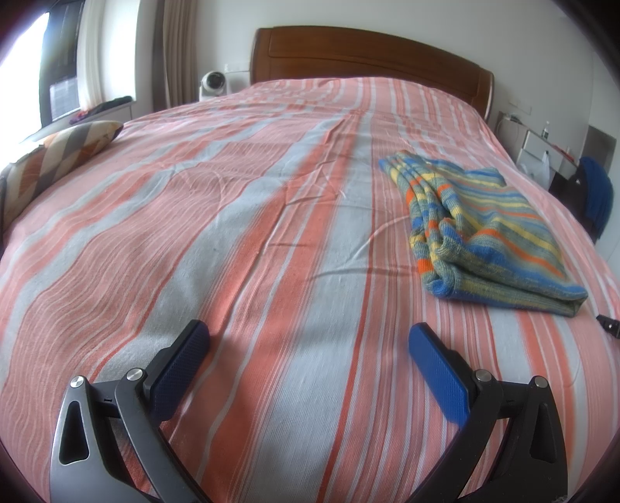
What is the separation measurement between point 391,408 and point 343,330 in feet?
0.138

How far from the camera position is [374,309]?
114mm

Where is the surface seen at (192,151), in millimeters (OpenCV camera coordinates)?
(-154, -138, 268)

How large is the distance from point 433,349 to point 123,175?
336 mm

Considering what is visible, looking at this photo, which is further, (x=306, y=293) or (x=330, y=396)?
(x=306, y=293)

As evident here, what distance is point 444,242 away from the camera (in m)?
0.122

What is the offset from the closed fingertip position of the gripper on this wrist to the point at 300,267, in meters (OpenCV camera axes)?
(-0.004, -0.029, 0.001)

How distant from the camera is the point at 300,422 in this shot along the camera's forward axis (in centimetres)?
7.3

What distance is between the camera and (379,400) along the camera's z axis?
0.080 meters

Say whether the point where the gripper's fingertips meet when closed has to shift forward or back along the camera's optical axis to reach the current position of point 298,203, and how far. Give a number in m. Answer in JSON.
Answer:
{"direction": "forward", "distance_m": 0.053}

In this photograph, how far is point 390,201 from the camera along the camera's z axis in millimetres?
205

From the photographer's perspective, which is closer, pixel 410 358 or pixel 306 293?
pixel 410 358

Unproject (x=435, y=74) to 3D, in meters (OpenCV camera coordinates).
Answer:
(0.908, -1.315, 1.164)

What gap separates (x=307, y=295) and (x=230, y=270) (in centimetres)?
4.4

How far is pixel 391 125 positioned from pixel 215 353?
0.719 meters

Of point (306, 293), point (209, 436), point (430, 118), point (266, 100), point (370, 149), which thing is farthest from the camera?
point (430, 118)

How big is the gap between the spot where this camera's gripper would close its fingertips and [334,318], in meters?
0.025

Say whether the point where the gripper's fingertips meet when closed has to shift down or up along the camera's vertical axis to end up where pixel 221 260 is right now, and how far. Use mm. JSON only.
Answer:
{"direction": "up", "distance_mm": 32}

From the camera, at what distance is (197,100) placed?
1749 mm

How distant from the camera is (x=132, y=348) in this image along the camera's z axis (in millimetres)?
84

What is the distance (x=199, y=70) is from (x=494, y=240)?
262.3cm

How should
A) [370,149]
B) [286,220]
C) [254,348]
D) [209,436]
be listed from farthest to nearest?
1. [370,149]
2. [286,220]
3. [254,348]
4. [209,436]

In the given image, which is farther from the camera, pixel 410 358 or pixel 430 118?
pixel 430 118

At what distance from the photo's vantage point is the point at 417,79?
48.35 inches

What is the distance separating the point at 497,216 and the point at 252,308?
0.205 m

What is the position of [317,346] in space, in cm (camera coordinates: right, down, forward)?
(0.4, 3.8, 9.8)

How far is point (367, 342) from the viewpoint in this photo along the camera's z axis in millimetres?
100
